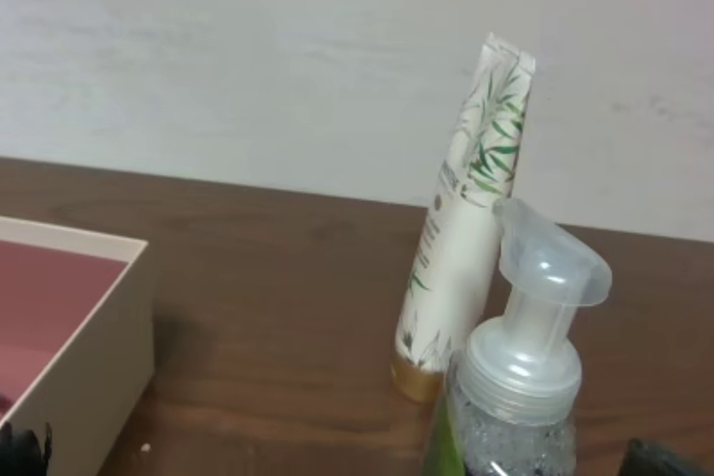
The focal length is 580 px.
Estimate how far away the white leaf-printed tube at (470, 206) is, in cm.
32.4
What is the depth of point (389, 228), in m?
0.559
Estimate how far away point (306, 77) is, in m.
0.547
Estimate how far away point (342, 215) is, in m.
0.572
